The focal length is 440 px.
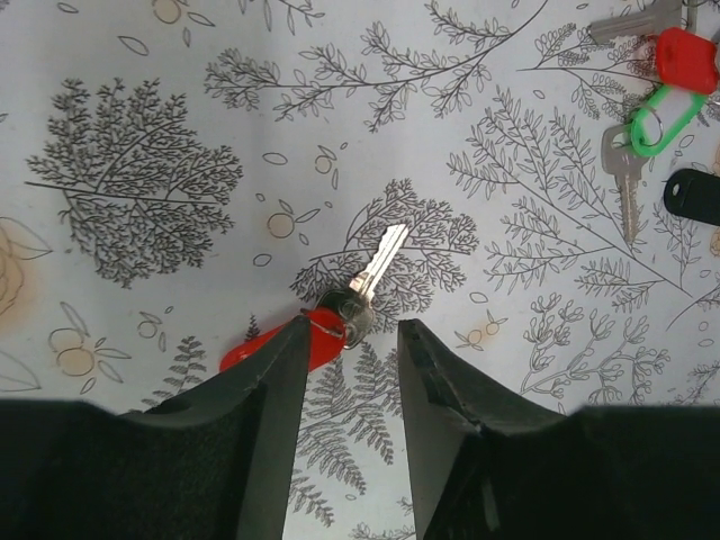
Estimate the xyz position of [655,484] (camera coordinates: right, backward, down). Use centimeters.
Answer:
(2.1, -3.0, 1.5)

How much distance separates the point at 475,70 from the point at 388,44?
35 mm

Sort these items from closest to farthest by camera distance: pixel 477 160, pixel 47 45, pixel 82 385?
pixel 47 45, pixel 82 385, pixel 477 160

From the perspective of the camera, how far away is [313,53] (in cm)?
14.3

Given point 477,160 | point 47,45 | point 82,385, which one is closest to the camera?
point 47,45

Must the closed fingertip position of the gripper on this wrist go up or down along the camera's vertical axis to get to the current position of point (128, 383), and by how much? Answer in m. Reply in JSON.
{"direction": "down", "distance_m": 0.019}

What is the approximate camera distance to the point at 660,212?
0.669 ft

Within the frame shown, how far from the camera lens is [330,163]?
0.153m

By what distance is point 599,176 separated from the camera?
0.618 ft

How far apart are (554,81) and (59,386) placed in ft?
0.695

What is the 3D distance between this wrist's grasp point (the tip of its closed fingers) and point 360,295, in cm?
2.2

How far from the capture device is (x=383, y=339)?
17.6 cm

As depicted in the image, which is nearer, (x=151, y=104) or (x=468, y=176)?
(x=151, y=104)

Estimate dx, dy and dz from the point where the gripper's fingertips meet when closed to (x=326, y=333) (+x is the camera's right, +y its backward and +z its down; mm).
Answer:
(-9, -9, 2)

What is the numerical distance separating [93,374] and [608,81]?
22.5 cm

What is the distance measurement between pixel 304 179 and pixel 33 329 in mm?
99

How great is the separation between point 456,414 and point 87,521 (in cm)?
5.3

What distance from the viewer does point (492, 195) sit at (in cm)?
17.5

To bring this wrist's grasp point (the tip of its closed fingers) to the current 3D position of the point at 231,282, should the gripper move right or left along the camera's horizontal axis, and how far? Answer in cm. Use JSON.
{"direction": "left", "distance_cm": 4.2}

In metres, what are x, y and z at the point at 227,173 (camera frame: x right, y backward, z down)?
(-0.045, -0.144, -0.034)

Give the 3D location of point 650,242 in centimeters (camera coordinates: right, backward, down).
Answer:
(13.8, -20.7, -1.6)

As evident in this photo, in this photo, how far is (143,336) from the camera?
14.8 centimetres

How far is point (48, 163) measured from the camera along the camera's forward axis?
128 mm

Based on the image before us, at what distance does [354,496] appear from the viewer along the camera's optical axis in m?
0.191

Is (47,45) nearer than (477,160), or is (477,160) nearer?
(47,45)

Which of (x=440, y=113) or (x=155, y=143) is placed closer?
(x=155, y=143)

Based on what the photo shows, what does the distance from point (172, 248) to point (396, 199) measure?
8.0cm
